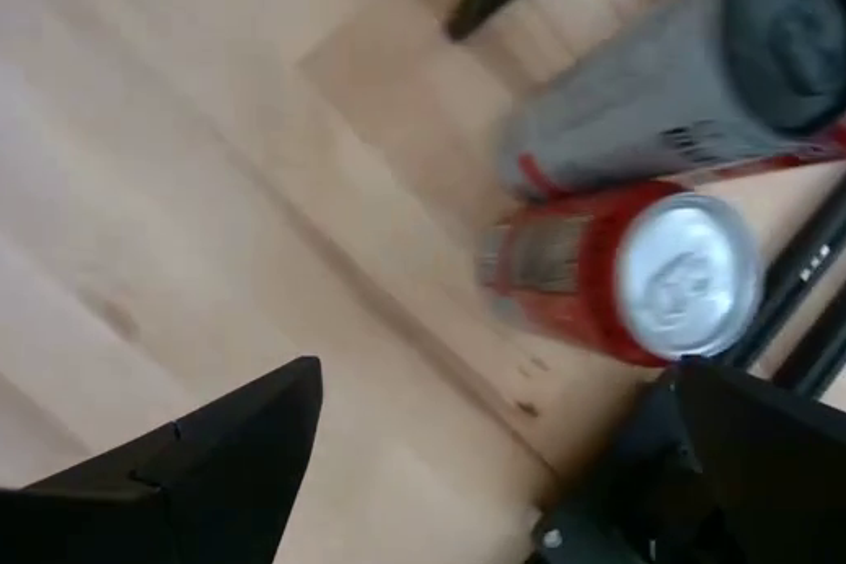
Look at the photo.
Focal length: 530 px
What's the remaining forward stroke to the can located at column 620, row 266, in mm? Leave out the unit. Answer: 60
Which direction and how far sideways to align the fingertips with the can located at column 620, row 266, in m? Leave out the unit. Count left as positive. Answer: -0.040
